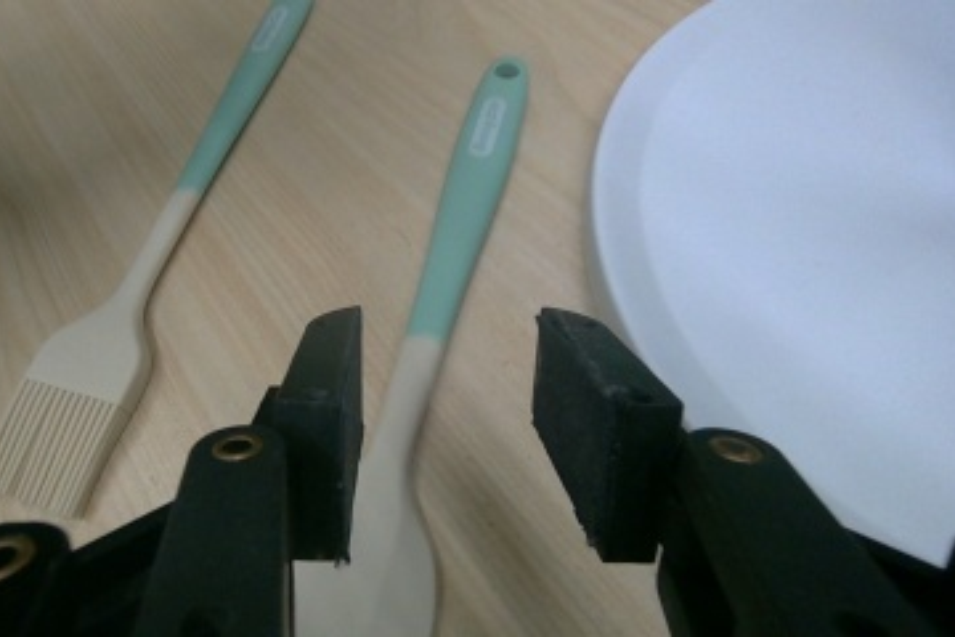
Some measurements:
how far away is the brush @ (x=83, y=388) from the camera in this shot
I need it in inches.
Approx. 6.0 inches
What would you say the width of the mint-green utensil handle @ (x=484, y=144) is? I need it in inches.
Approx. 0.6 inches
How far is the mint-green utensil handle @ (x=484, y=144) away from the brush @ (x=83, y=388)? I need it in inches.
Approx. 5.2 inches
